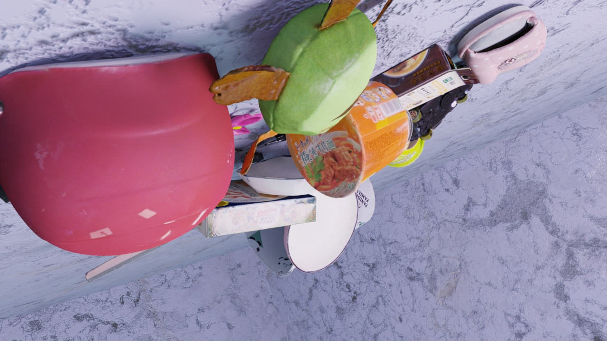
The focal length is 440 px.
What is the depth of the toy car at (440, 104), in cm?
73.2
